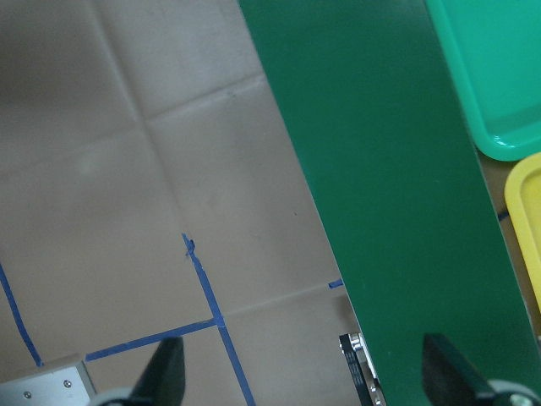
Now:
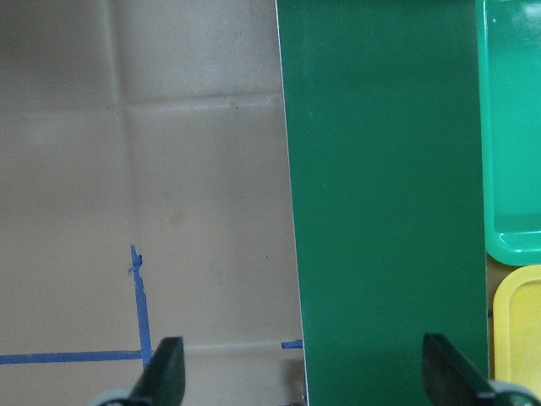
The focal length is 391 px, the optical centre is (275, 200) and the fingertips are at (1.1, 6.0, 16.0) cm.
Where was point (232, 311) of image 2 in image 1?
[279, 267]
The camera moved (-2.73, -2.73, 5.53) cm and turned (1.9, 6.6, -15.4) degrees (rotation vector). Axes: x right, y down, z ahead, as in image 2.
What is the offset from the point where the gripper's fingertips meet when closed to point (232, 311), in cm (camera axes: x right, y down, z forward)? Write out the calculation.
Match in image 1: (279, 267)
Lens distortion: small
Corrected for the turn = (279, 267) rotated by (-1.9, -6.6, 15.4) degrees = (214, 273)
Shift in y = 273 - 311 = -38 px
Pixels from centre = 273 - 200 = 73 px
Depth = (focal length * move down - pixels from centre * move ahead) / shift = (391 * (-2.73) - 73 * 5.53) / (-38) = (-1067.43 - 403.69) / (-38) = -1471.12 / (-38) = 38.7 cm
Right of the camera = (x - centre x) * depth / focal length = (232 - 275) * 38.7 / 391 = -4.3 cm
Down from the camera = (y - centre y) * depth / focal length = (311 - 200) * 38.7 / 391 = 11.0 cm
From the fingertips = (right, down, depth) - fingertips = (-4.3, 11.0, 38.7) - (1.1, 6.0, 16.0) = (-5.4, 5.0, 22.7) cm
Between the fingers? no
